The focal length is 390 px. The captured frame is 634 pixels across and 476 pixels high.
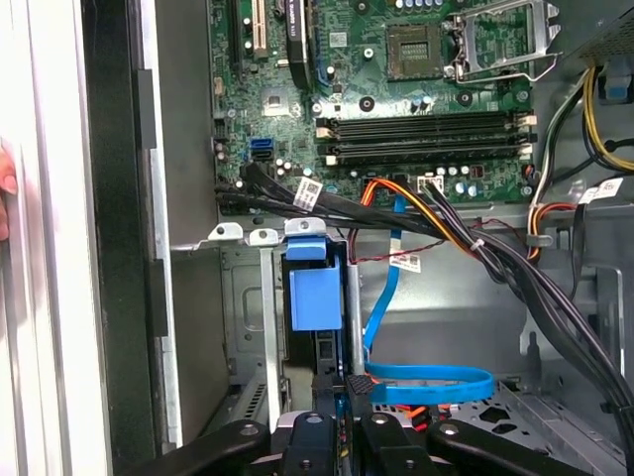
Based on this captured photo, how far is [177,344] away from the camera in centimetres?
16.4

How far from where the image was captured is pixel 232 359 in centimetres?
32.2

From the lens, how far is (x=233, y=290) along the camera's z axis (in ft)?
1.062

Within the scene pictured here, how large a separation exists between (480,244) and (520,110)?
0.396ft

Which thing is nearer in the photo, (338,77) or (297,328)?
(297,328)

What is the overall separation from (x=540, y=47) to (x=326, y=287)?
24.3cm

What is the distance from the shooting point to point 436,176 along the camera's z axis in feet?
0.962

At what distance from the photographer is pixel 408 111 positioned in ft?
0.986

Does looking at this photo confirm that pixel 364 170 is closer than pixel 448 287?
Yes

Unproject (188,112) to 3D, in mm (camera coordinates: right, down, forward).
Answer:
(-74, -76, 230)

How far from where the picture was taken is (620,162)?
0.858 ft

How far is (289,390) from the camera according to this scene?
0.569 feet

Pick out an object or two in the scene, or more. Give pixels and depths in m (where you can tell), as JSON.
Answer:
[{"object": "flat blue cable", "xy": [428, 394]}, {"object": "blue-framed silver disk", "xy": [314, 297], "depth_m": 0.167}]

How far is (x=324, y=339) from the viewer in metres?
0.172

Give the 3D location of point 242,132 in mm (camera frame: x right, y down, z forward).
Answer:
(-56, -85, 305)

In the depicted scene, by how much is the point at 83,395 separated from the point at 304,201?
269 millimetres

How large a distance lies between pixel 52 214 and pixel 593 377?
40.2 centimetres

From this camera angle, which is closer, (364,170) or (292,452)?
(292,452)
